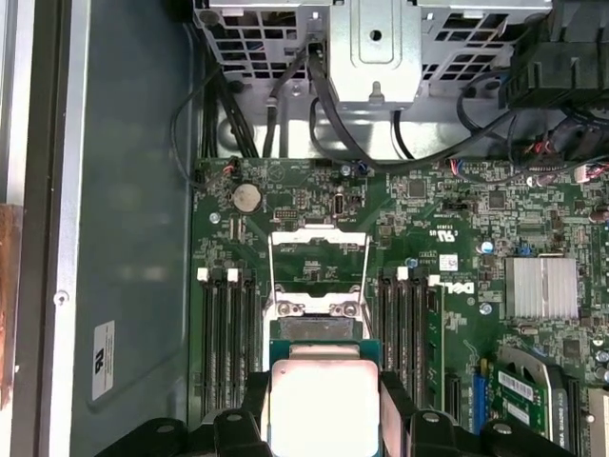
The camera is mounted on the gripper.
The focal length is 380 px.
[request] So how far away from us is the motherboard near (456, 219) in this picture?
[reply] 27.2 cm
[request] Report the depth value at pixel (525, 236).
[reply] 27.0 cm
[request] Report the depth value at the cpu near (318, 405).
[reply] 14.4 cm
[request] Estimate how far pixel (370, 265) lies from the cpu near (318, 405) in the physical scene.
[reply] 14.0 cm
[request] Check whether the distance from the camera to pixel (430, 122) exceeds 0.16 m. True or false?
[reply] true
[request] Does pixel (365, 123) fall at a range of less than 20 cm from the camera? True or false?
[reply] false
